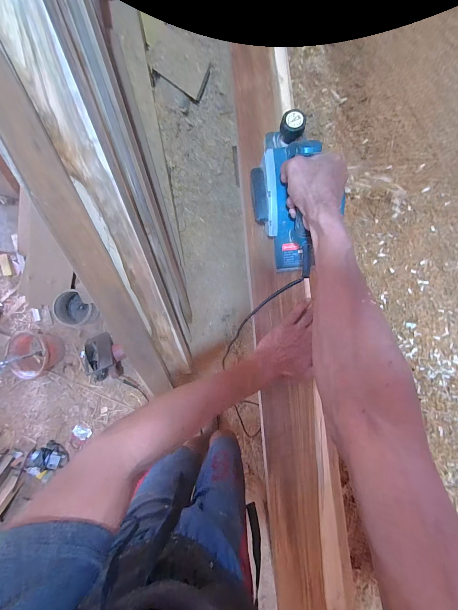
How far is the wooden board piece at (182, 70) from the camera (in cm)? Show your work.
Edges: (154, 43), (206, 82)
Physical size ≈ 21.4 cm
Apparent size = sqrt((206 - 154)^2 + (82 - 43)^2) = 65 px
Focal length ≈ 250 px
Distance = focal length * physical size / apparent size = 250 * 21.4 / 65 = 82.3 cm
